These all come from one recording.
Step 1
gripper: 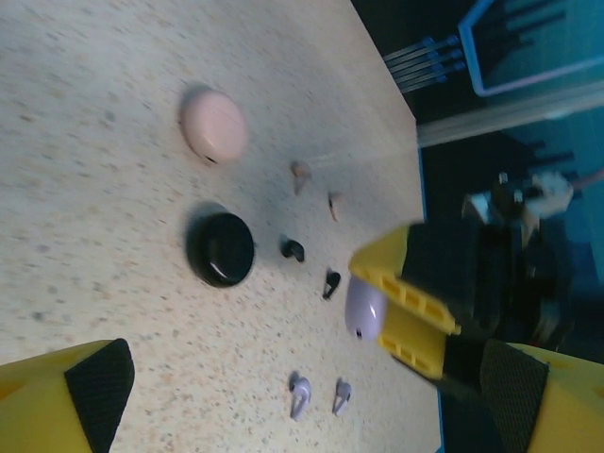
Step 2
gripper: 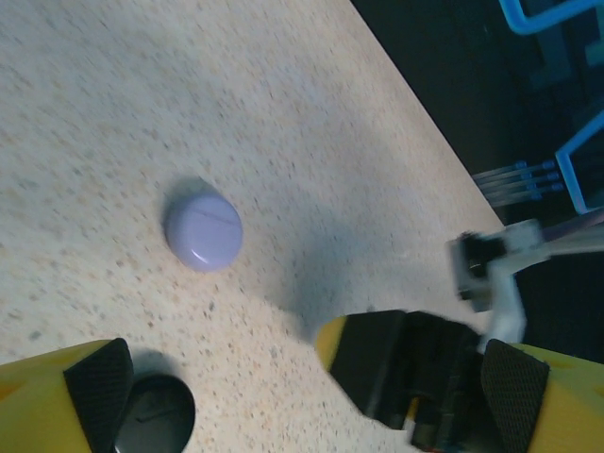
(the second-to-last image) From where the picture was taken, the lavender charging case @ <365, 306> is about 19.7 centimeters away.
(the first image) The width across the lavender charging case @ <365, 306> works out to 2.3 centimeters.
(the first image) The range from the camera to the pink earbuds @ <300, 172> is 35.1 centimeters.
